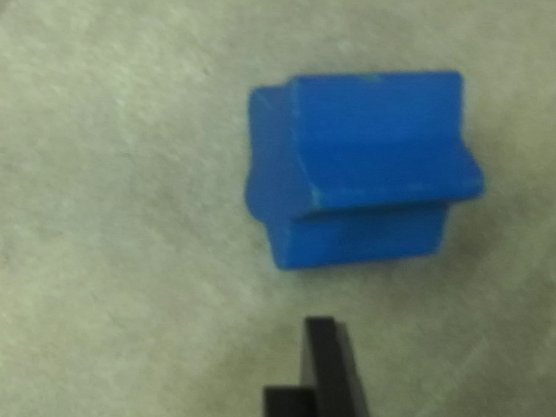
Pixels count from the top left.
Query: After flipping this image so top swaps with bottom, is the blue block at pixel (365, 167) on the right or left?
Result: Right
Query: If I pad the canvas so the blue block at pixel (365, 167) ends up centred, which side needs no padding, left or right?
Result: Left
